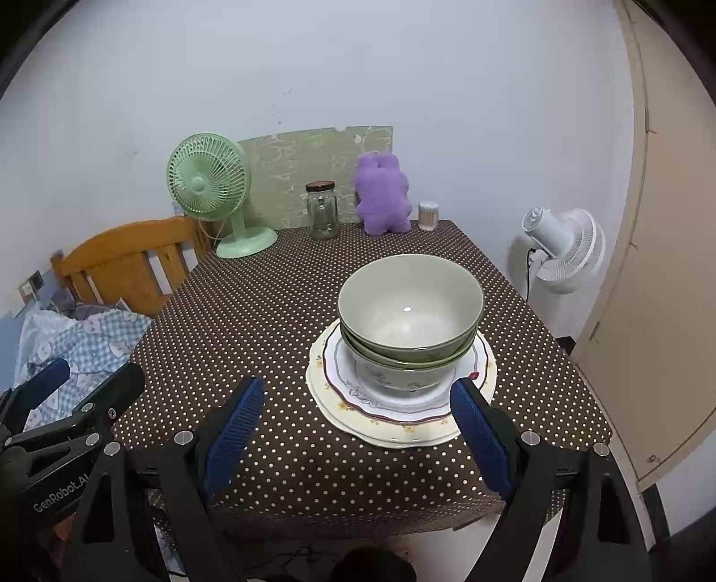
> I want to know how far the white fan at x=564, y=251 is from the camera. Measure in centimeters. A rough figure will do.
Somewhere near 63 centimeters.
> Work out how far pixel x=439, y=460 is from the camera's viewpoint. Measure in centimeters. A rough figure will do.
Maybe 23 centimeters.
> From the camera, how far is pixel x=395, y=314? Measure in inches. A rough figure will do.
10 inches.
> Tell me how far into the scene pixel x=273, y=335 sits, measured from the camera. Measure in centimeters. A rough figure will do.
39 centimeters.
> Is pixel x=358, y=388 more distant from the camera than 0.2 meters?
yes
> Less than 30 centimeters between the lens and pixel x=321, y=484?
yes
